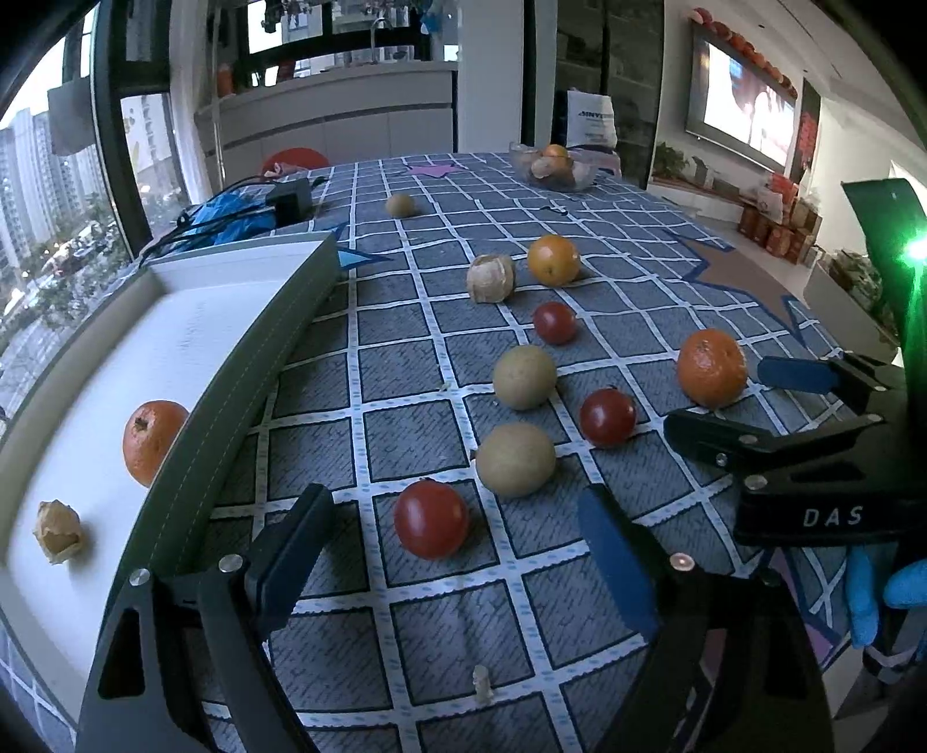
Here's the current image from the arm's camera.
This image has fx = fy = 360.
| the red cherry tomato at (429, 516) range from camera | 10 cm |
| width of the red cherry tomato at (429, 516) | 2 cm |
